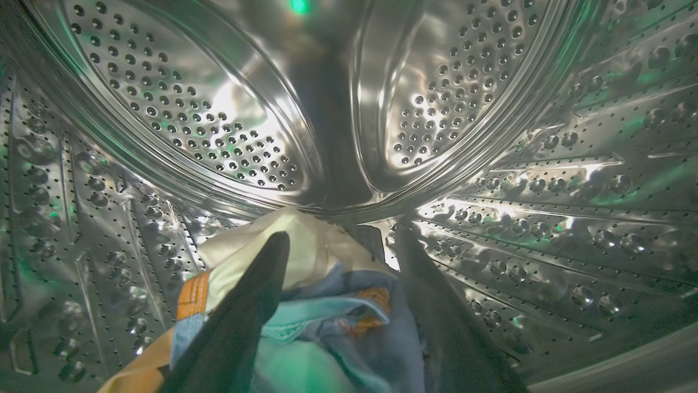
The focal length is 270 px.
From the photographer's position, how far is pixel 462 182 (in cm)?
27.6

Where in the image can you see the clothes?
(327, 305)

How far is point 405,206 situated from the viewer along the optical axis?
0.31 metres
